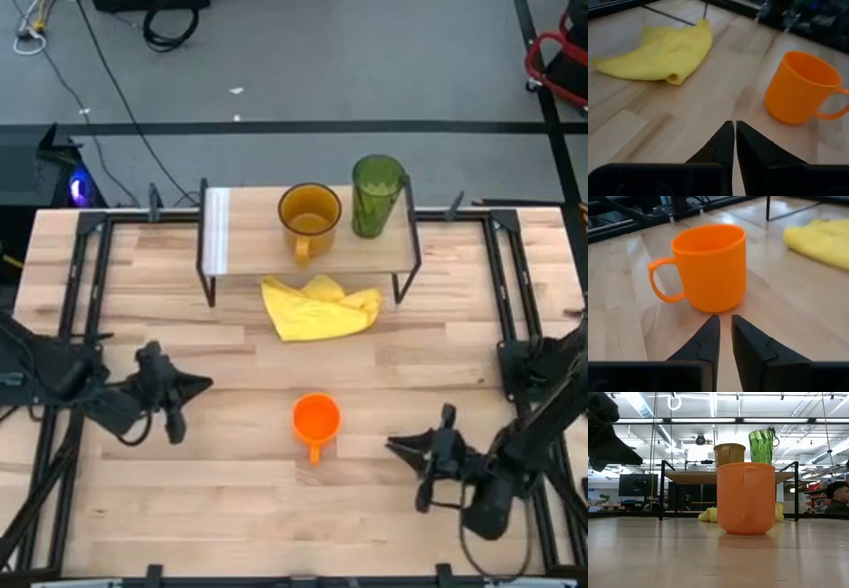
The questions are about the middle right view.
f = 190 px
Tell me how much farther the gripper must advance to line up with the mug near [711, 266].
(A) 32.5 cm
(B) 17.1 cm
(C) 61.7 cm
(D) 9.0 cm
D
